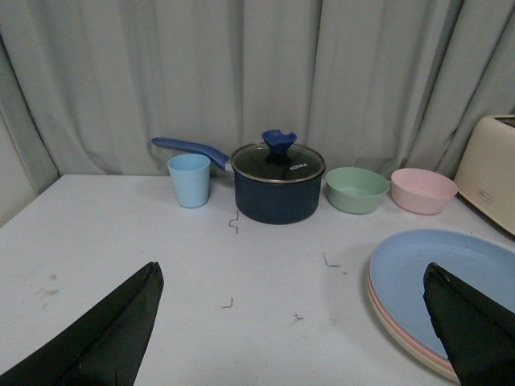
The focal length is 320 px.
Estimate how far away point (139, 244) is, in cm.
52.7
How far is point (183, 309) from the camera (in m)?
0.41
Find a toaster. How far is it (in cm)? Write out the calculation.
Pixel: (485, 174)
Edges: (484, 117), (484, 214)
Span in pixels = 214 - 117 = 97 px
Physical span ≈ 18.7 cm
Distance from the camera = focal length · physical span / span in pixels = 320 · 18.7 / 97 = 61.7 cm
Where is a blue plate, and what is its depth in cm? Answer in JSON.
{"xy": [484, 264], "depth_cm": 46.5}
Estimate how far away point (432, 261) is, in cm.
47.7
